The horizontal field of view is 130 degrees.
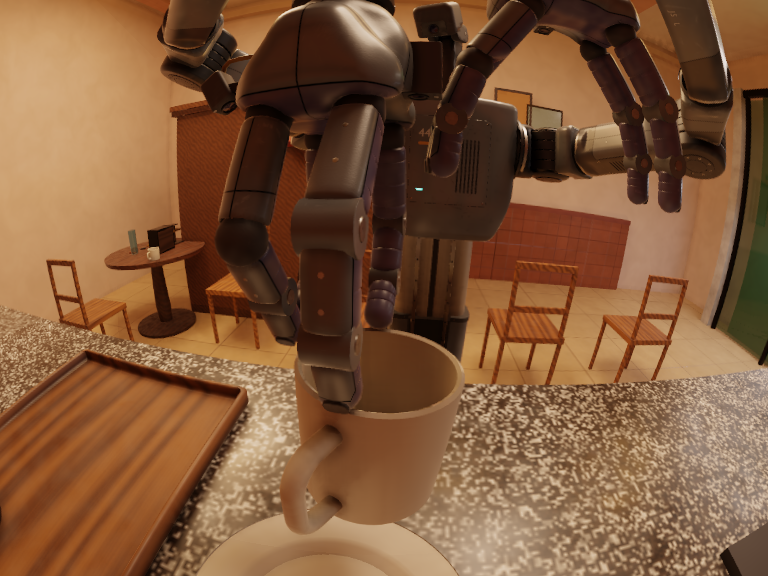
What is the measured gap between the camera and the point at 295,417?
0.404 m

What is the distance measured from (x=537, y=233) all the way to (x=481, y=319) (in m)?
1.810

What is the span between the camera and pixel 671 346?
2750 mm

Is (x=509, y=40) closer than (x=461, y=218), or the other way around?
(x=509, y=40)

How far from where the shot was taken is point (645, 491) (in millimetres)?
261

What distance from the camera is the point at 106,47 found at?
248.9 centimetres

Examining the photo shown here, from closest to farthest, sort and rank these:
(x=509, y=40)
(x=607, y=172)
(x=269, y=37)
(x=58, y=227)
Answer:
1. (x=269, y=37)
2. (x=509, y=40)
3. (x=607, y=172)
4. (x=58, y=227)

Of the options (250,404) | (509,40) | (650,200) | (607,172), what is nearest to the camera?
(509,40)

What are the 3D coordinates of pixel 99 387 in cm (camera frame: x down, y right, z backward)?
(15.3, -43.8, -37.8)

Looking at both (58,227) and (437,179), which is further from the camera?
(58,227)

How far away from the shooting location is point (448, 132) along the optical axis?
0.179 metres

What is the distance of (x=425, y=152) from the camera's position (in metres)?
0.628

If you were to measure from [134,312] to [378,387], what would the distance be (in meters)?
3.981

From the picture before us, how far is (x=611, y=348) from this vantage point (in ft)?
9.111

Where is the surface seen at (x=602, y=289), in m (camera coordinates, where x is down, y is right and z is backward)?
(0.023, 3.330, -4.443)

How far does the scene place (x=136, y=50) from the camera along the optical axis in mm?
3025

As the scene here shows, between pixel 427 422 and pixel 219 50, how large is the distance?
56.7 centimetres

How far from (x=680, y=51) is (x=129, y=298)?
4.757m

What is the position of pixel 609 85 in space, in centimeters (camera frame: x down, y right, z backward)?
(-15.8, 17.6, -19.1)

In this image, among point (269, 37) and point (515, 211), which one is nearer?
point (269, 37)

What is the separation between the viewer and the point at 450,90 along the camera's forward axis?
171 millimetres

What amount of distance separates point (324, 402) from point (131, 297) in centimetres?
456.8

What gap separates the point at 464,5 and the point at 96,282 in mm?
6025
